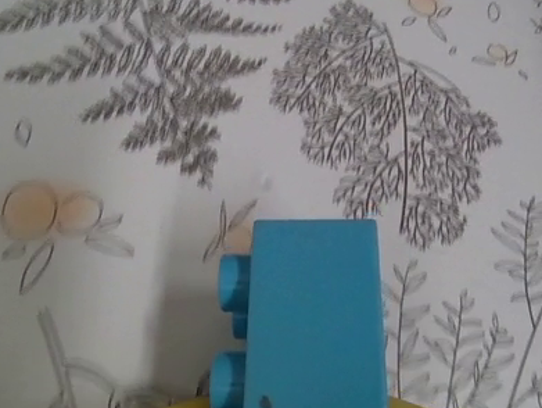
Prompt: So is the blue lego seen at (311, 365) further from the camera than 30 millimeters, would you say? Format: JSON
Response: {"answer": true}

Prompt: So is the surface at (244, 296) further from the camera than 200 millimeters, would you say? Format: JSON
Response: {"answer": false}

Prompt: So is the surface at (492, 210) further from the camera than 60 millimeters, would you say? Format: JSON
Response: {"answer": true}

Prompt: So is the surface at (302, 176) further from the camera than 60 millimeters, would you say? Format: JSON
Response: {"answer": true}

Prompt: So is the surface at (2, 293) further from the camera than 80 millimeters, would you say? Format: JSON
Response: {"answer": true}

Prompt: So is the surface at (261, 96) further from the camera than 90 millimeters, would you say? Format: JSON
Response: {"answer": true}

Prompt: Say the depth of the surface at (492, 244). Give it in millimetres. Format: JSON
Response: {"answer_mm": 123}

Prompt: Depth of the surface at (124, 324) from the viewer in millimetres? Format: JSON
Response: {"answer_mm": 103}

